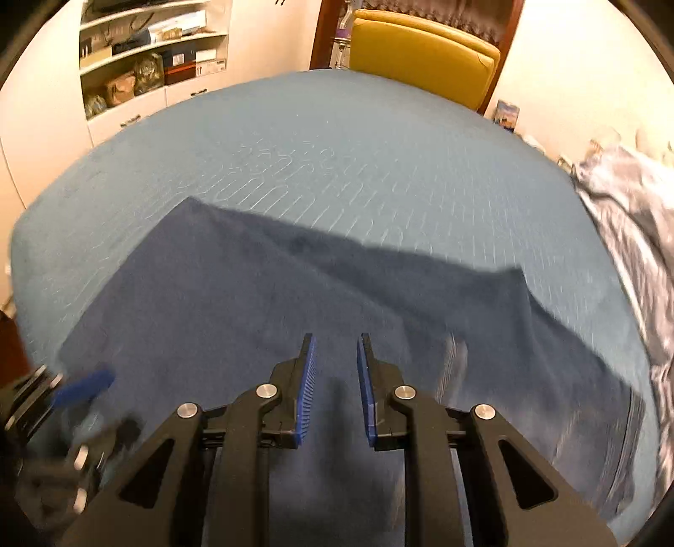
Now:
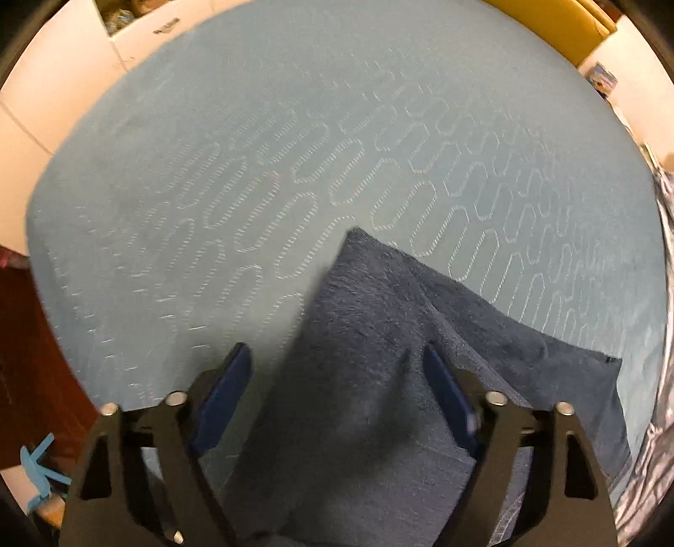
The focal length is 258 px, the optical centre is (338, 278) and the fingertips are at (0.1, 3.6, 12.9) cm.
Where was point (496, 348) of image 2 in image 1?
[289, 242]
